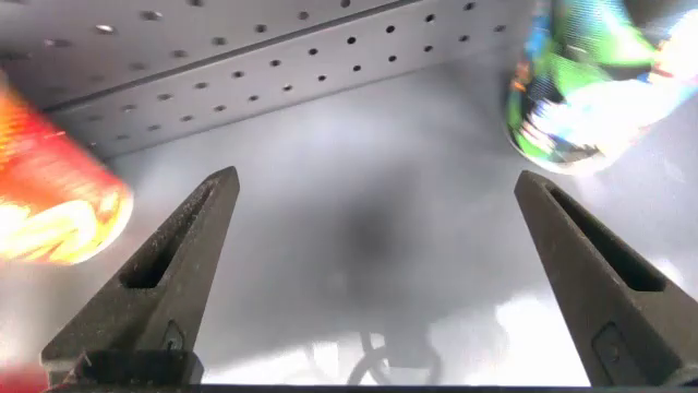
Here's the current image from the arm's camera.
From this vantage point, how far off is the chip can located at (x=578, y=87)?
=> 6.0 in
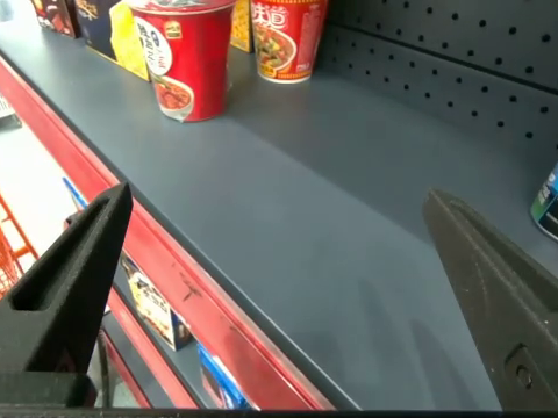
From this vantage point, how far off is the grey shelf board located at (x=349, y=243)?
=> 9.8 in
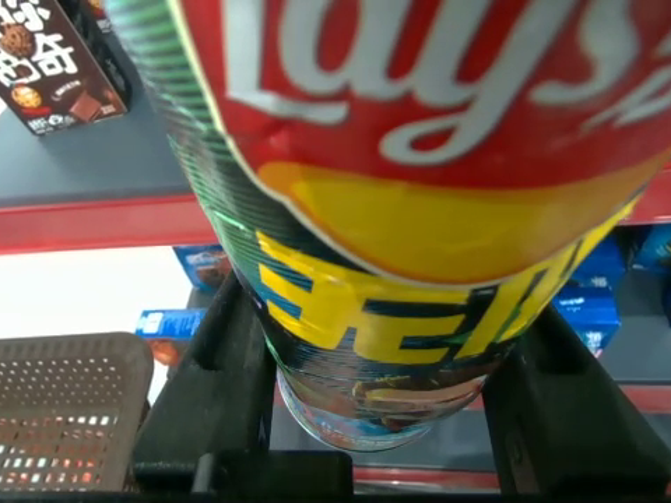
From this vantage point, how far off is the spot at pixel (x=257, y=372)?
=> 3.1 in
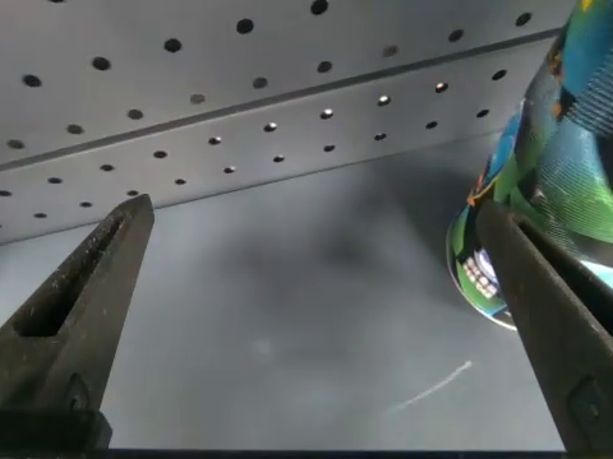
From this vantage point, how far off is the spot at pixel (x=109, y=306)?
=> 3.7 in
